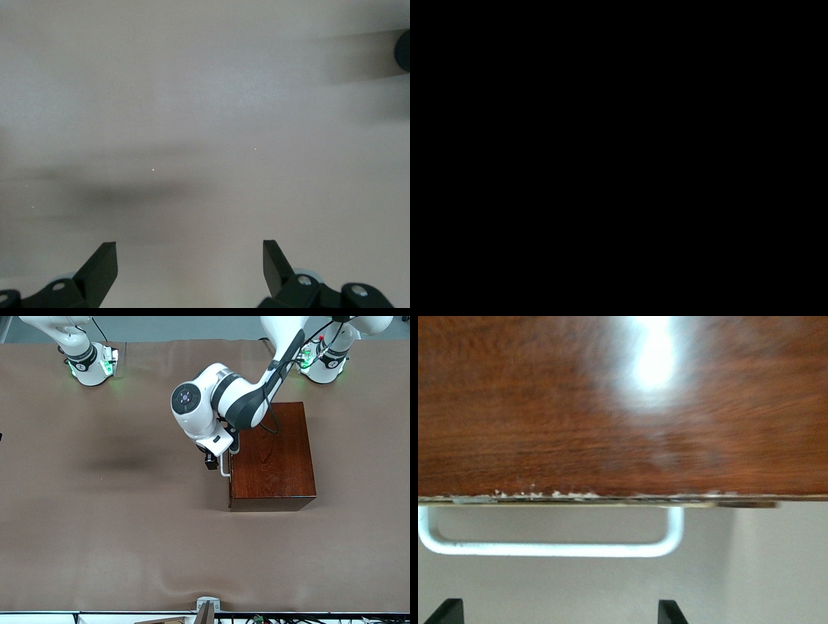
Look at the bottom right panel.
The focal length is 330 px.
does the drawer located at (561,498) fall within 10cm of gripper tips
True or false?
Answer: True.
